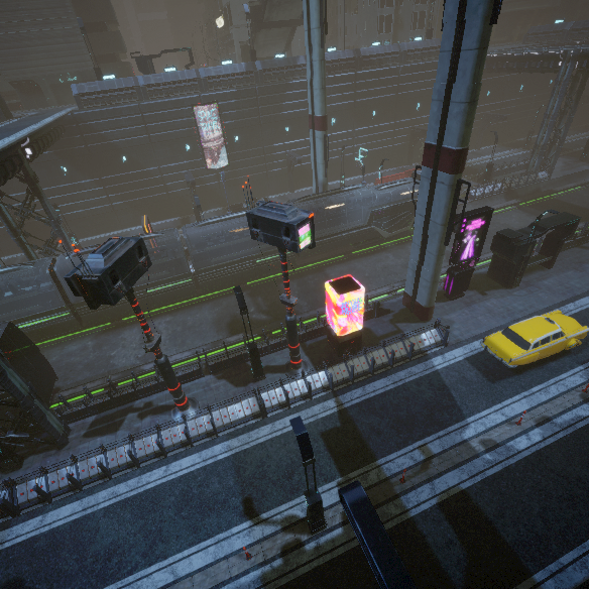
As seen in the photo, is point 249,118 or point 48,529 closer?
point 48,529

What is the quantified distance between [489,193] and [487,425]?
95.0 feet

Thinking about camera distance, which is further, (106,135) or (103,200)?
(103,200)

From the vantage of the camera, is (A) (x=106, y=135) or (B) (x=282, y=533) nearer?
(B) (x=282, y=533)

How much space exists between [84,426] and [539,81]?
220 ft

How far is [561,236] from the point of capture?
2252 centimetres

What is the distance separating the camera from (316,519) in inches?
451

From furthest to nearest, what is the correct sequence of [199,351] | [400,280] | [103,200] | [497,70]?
1. [497,70]
2. [103,200]
3. [400,280]
4. [199,351]

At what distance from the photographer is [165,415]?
16.6 meters

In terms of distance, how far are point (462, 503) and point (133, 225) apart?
38372 millimetres

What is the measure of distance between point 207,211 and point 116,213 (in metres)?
9.94

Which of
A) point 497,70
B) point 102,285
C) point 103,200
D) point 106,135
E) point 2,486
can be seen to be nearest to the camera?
point 102,285

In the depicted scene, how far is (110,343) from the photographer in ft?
75.1

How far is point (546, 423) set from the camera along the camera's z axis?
1475 cm

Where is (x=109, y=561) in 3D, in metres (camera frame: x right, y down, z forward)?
(-6.81, 9.78, 11.83)

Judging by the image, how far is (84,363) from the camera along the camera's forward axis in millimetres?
21480

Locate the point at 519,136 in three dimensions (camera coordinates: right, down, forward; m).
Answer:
(35.45, -24.90, 51.39)

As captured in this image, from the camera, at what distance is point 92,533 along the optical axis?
12583mm

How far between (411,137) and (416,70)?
7.60 metres

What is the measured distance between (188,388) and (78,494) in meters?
6.26

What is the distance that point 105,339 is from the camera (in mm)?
23265

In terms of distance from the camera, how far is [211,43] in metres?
61.5

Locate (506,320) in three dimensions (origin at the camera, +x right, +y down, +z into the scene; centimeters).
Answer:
(1287, 155, 1998)
